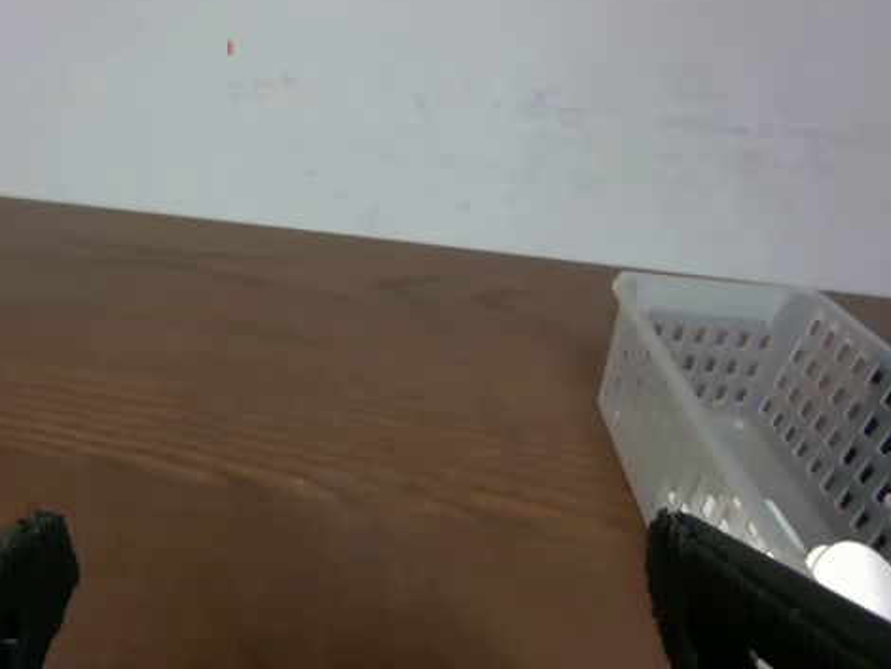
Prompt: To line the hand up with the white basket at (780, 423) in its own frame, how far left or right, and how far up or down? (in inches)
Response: right by 10.5 in and down by 5.9 in

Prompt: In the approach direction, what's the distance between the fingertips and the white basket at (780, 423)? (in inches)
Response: 9.8 in

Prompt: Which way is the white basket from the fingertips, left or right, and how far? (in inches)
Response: right by 10.5 in

